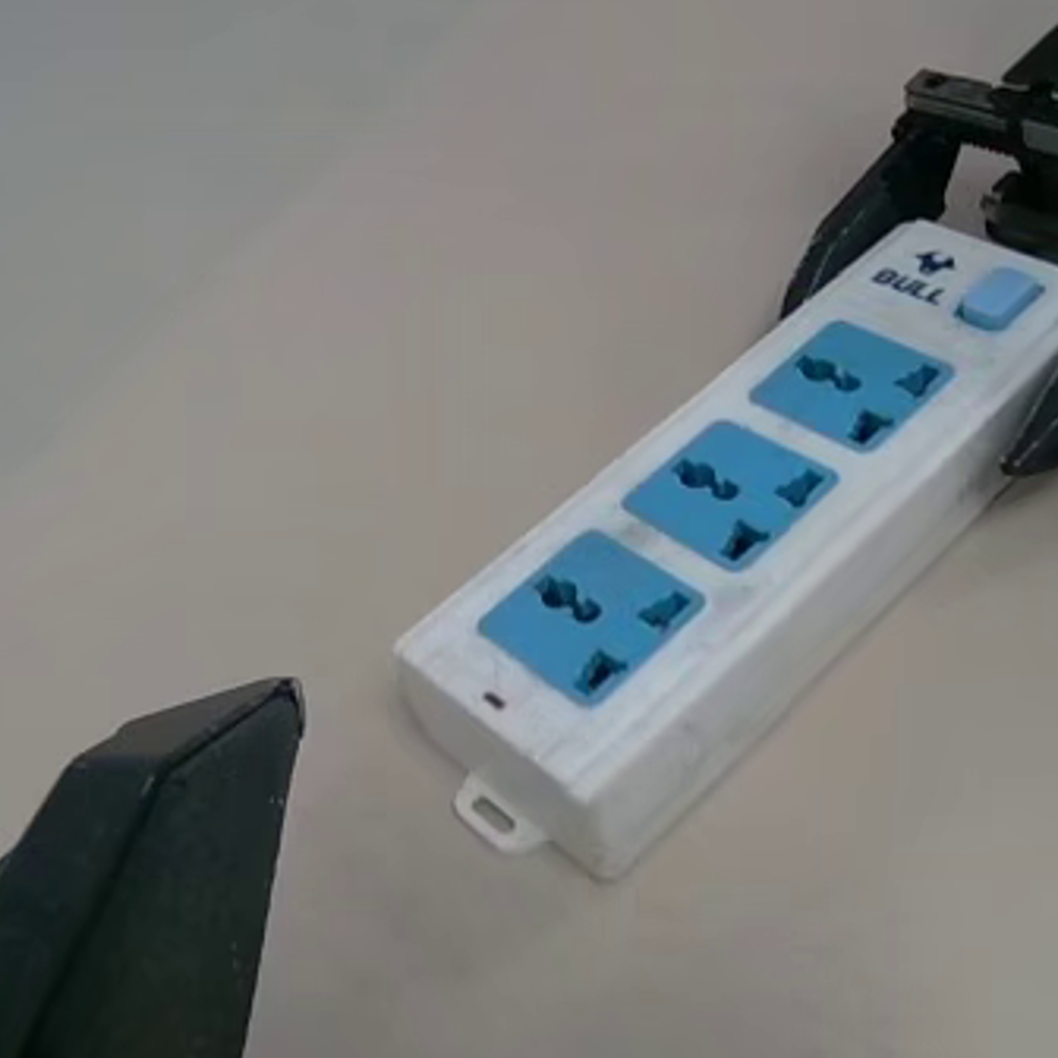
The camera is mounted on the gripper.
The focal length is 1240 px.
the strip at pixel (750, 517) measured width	6.3 centimetres
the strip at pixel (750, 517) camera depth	25.6 centimetres
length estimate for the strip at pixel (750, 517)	18.3 centimetres
